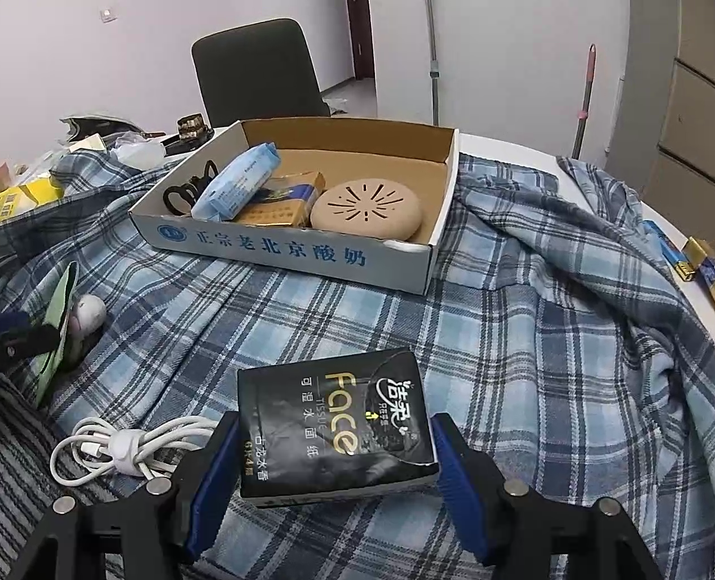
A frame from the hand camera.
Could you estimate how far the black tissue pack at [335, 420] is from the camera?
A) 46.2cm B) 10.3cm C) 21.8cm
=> B
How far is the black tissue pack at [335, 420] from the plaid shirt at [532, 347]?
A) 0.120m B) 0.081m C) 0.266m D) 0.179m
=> A
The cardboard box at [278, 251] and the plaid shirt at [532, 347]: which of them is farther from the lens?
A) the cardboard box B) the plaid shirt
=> A
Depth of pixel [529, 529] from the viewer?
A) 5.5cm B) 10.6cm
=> A
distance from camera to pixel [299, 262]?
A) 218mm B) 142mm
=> A
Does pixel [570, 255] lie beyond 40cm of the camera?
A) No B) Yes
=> A
